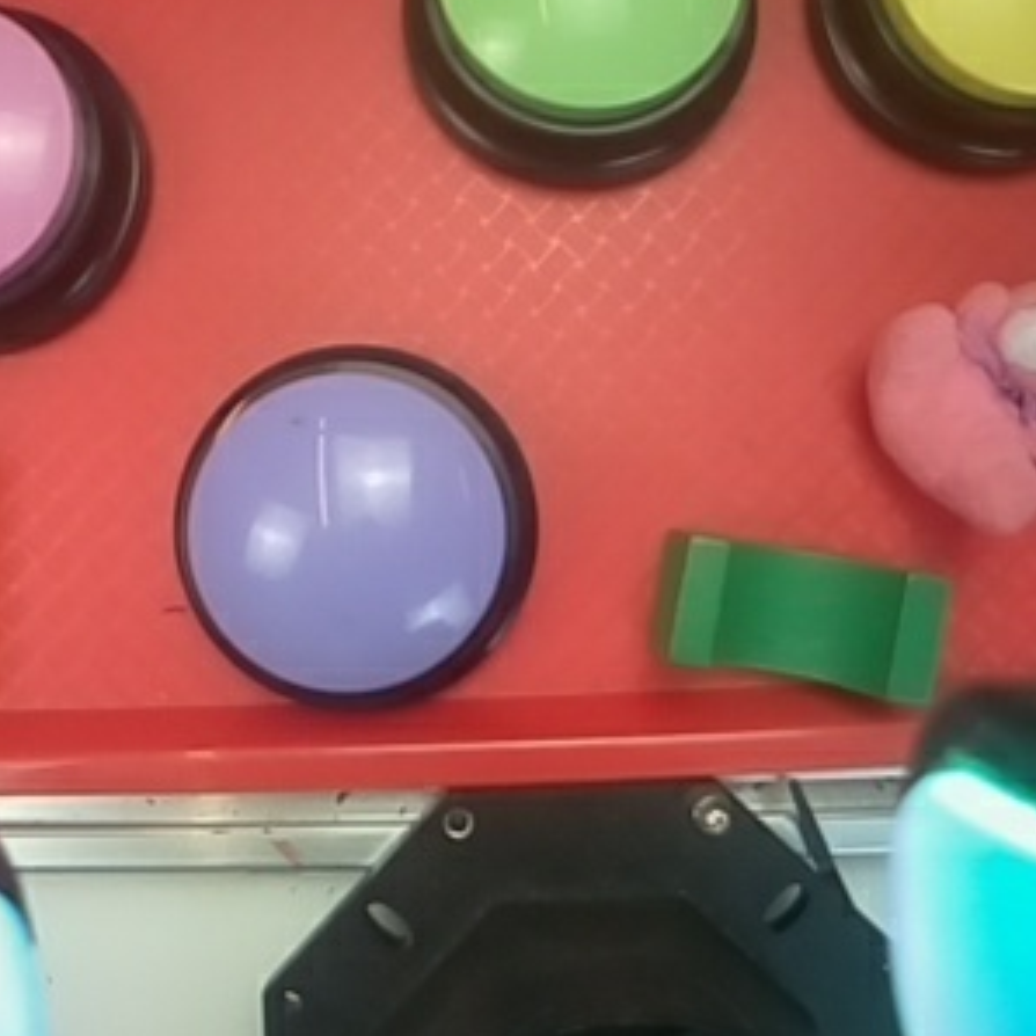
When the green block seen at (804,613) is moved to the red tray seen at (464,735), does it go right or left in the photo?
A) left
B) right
A
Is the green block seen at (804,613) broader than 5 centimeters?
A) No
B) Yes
A
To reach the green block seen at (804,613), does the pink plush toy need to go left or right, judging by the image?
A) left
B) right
A
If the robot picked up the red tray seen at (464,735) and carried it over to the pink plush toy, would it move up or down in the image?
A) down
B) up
B
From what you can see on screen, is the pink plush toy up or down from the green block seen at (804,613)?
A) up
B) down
A
